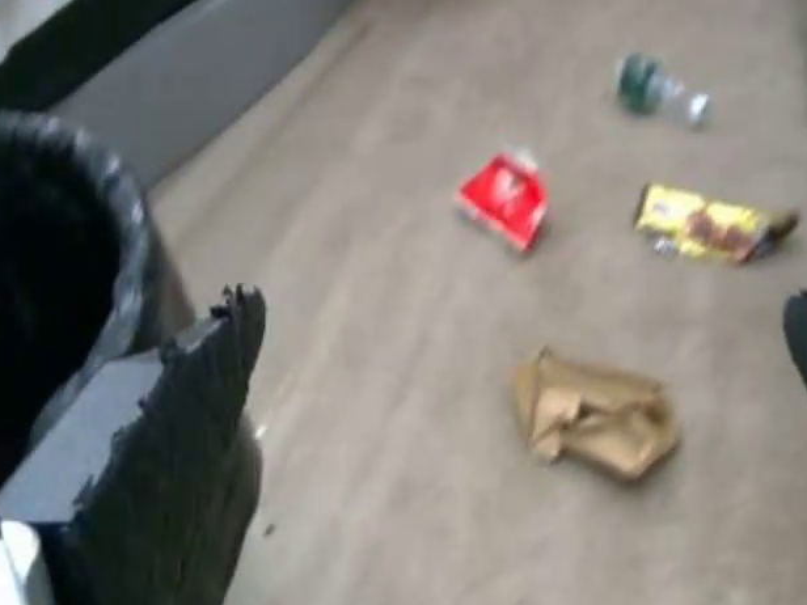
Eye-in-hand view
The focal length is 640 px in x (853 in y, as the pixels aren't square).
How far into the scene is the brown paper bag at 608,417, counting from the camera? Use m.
0.630 meters.
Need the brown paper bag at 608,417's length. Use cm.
17.2 centimeters.
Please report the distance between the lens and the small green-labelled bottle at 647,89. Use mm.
1048 millimeters.
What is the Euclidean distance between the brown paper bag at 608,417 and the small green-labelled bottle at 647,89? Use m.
0.568 meters.
